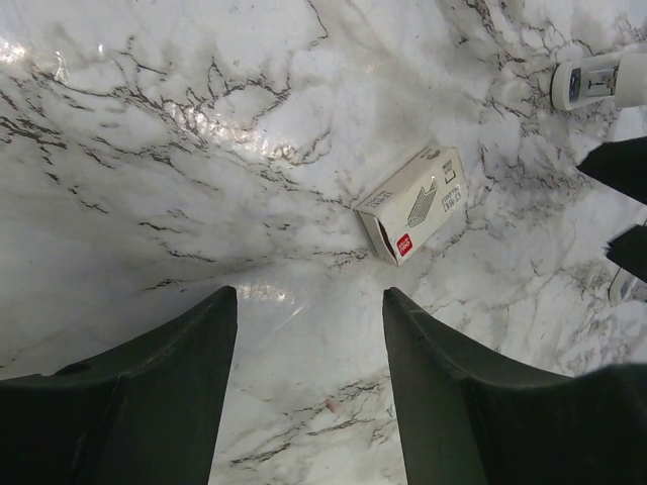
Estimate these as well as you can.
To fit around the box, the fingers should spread 3.4 centimeters.
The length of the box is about 5.9 centimeters.
